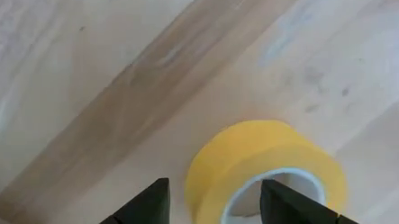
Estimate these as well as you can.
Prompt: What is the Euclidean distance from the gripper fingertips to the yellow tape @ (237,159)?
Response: 15 mm

